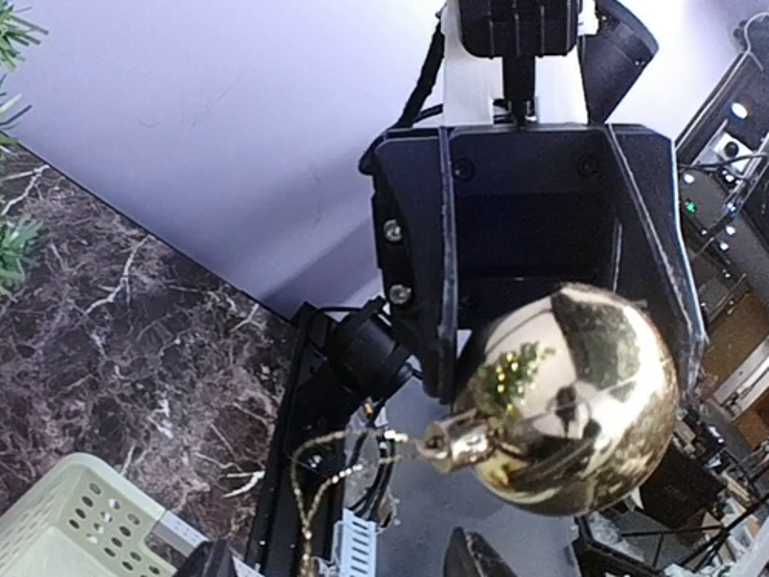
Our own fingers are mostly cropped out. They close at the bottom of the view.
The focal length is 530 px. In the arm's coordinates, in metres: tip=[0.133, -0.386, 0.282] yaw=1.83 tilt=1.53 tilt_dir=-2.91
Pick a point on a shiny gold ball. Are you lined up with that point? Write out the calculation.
Shiny gold ball: pixel (566, 401)
Going straight down, the gripper lands: below the picture
Error right in the picture ≈ 0.012 m
Error up in the picture ≈ 0.006 m
Picture right, in the arm's axes = (cos(yaw), sin(yaw)) = (cos(1.83), sin(1.83)) = (-0.256, 0.967)
Picture up, in the arm's axes = (-sin(yaw), cos(yaw)) = (-0.967, -0.256)
Move = error right * picture right + error up * picture up = 0.012 * (-0.256, 0.967) + 0.006 * (-0.967, -0.256) = (-0.009, 0.010) m
Goal = tip + move = (0.133, -0.386) + (-0.009, 0.010) = (0.124, -0.376) m
Length of the move = sqrt((-0.009)^2 + 0.010^2) = 0.013 m
Lined up (within 0.02 m)? 0.013 < 0.02, so yes
